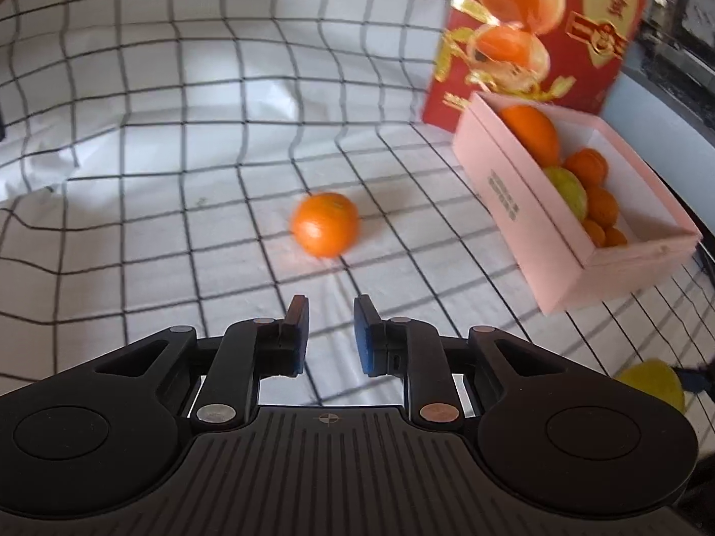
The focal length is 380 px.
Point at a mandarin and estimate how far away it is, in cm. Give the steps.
Position in the image: (325, 224)
Edge pixels: (289, 225), (360, 225)
Size in the image = 360 - 289 = 71 px
Physical size ≈ 4.5 cm
Depth = focal length · physical size / size in the image = 380 · 4.5 / 71 = 24.1 cm
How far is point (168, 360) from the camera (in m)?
0.076
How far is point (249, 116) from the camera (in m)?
0.285
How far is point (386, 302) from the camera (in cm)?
22.7
